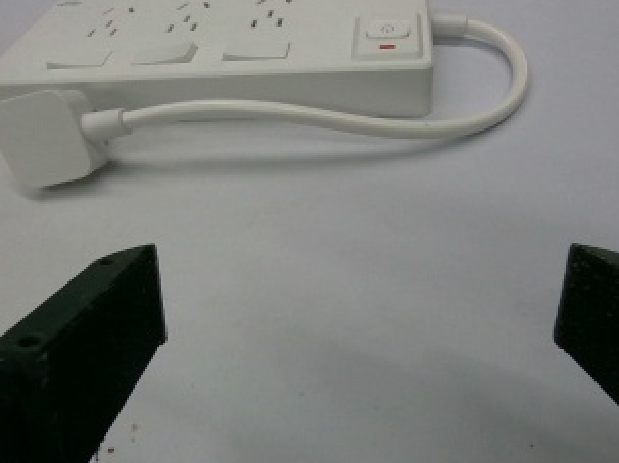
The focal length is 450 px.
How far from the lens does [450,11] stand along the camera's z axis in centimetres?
24.9

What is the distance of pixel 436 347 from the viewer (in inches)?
5.03

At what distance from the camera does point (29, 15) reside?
31.6cm

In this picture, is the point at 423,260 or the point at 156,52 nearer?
the point at 423,260

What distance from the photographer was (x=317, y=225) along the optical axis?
0.532 ft

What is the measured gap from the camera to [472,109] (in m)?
0.194

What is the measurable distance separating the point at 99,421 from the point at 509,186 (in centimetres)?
14.9

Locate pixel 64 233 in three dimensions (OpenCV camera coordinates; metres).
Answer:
(-0.096, 0.001, 0.176)

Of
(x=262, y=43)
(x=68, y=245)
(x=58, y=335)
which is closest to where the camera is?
(x=58, y=335)

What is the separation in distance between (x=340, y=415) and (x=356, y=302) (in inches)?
1.37

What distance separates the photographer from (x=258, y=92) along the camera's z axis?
19.6 centimetres

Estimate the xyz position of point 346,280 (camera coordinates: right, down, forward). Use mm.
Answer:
(12, 16, 146)

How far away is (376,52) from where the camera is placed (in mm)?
183

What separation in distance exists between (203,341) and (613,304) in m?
0.108

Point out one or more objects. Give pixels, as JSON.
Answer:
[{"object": "glossy cord", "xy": [315, 115]}]

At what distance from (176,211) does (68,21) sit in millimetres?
149

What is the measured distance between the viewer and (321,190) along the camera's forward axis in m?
0.173

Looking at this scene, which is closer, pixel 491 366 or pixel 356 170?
pixel 491 366
